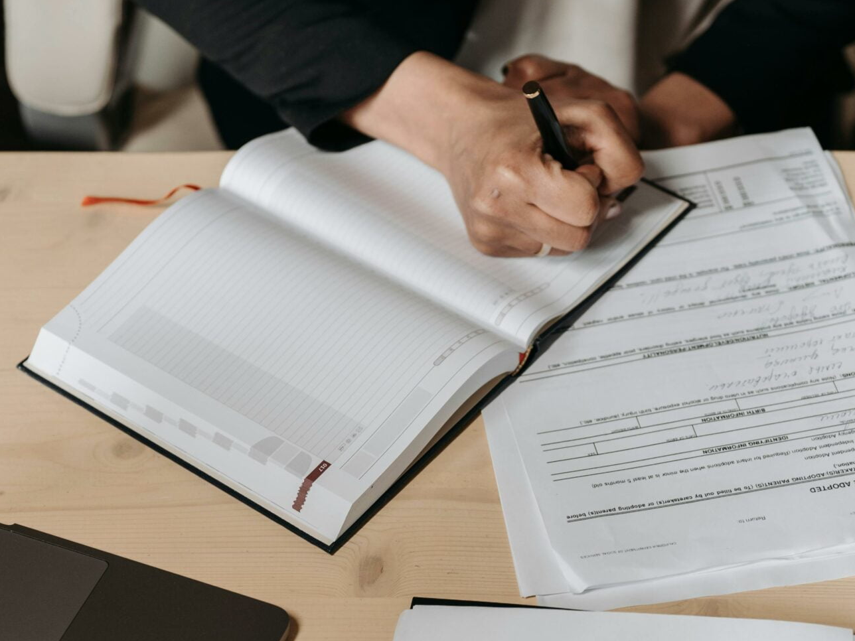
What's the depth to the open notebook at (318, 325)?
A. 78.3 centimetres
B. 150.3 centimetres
A
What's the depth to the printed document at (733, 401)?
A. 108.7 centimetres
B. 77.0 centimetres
B
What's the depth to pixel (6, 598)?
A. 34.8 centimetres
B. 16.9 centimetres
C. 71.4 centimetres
C
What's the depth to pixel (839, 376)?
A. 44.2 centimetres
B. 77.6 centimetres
B
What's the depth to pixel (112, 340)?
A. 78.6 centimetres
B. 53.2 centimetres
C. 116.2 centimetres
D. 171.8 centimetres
A
